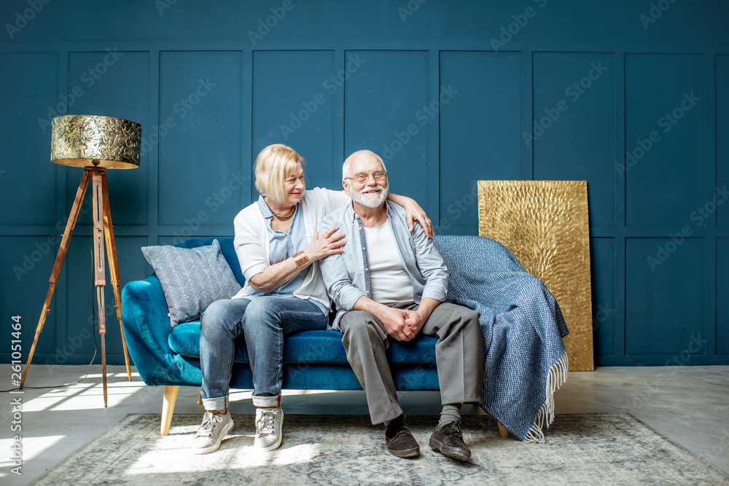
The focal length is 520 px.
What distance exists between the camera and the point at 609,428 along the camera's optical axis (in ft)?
7.34

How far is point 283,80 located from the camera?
11.8 feet

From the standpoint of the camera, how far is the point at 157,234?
11.7 ft

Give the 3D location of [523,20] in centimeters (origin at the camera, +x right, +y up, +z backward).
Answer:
(112, 156, -362)

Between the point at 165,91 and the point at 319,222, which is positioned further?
the point at 165,91

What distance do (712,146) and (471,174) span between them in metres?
1.74

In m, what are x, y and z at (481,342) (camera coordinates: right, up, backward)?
(0.46, -0.40, -2.04)

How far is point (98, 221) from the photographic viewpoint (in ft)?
9.71

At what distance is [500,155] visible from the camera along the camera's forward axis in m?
3.62

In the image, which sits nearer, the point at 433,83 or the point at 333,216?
the point at 333,216

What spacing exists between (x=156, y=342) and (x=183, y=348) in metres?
0.12

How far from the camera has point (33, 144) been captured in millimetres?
3609

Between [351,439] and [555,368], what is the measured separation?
88 cm

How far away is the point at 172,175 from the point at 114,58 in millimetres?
917

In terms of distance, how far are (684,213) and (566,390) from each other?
1.68m

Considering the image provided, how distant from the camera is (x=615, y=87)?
3.64 m

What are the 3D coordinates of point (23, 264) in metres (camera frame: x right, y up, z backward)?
(-2.37, -0.15, -3.59)

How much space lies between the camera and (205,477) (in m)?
1.74

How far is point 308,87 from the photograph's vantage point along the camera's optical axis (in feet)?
11.8

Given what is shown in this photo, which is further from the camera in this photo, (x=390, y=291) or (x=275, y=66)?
(x=275, y=66)

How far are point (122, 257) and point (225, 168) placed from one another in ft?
3.09
